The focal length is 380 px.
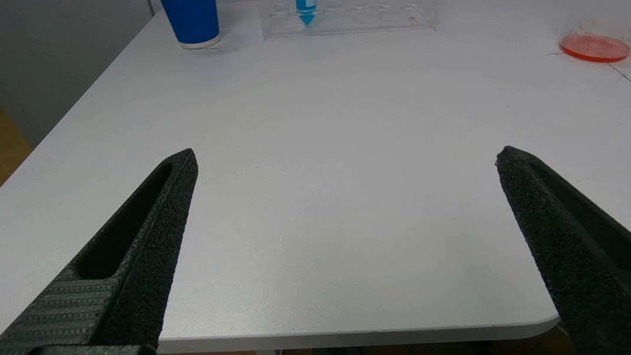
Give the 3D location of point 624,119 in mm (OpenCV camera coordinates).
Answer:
(280, -52, 336)

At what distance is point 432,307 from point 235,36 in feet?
1.511

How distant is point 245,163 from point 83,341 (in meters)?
0.273

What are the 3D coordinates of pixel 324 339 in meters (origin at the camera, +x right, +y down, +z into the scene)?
(0.005, 0.093, 0.220)

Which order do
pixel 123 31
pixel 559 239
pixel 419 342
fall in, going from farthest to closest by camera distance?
pixel 123 31
pixel 419 342
pixel 559 239

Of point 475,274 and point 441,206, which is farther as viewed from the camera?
point 441,206

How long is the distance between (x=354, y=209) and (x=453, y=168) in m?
0.092

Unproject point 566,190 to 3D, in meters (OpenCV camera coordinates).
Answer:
(0.064, 0.003, 0.095)

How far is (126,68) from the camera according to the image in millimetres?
490

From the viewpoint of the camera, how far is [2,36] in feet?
2.561

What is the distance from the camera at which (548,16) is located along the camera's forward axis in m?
0.519

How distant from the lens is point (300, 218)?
0.282 m

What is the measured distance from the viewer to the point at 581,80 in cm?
39.0

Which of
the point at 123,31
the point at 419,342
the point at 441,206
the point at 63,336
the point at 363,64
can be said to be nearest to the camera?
the point at 63,336

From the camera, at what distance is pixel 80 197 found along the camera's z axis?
0.316m

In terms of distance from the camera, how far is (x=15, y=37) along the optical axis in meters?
0.782

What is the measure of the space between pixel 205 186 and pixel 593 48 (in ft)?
1.450

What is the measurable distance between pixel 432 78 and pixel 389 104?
0.235 feet

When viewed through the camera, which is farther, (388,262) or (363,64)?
(363,64)

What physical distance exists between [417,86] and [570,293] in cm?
34.7

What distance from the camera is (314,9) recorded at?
1.704 ft

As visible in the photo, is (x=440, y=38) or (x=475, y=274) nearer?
(x=475, y=274)

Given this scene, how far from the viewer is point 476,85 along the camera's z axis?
398mm
